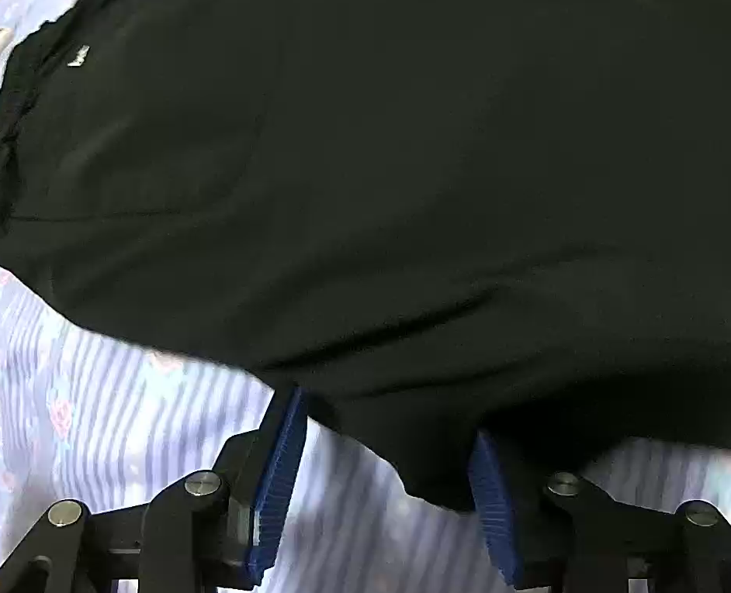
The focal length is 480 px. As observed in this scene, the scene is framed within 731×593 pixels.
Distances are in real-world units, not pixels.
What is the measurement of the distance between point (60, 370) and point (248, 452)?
15.8cm

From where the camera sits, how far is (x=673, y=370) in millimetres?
102

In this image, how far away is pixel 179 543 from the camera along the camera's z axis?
0.062m

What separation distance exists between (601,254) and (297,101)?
121 millimetres

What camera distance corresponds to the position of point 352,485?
139 millimetres

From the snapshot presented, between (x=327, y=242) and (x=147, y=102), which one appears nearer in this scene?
(x=327, y=242)

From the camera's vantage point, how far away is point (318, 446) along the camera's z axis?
0.480ft

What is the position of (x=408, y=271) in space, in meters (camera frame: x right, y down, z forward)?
(0.012, -0.007, 0.137)

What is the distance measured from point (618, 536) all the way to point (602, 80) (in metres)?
0.133

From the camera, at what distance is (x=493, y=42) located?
147 mm

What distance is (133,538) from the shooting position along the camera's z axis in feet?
0.215

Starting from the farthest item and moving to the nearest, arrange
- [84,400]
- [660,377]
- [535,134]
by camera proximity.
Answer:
[84,400]
[535,134]
[660,377]

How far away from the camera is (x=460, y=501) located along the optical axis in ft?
0.405

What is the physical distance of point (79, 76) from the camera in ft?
0.746

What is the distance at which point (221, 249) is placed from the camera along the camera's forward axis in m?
0.160

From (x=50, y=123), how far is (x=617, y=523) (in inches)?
12.45

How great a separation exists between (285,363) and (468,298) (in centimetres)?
5.9

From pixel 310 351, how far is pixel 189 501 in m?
0.074

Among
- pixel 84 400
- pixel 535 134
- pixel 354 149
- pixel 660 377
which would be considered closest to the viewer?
pixel 660 377

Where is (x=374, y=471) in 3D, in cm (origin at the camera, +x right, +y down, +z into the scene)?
(0.2, 5.3, 13.8)

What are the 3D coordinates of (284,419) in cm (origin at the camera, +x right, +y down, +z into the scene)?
(-1.8, 2.7, 10.3)

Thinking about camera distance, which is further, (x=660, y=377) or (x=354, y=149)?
(x=354, y=149)

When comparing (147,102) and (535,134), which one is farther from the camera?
(147,102)
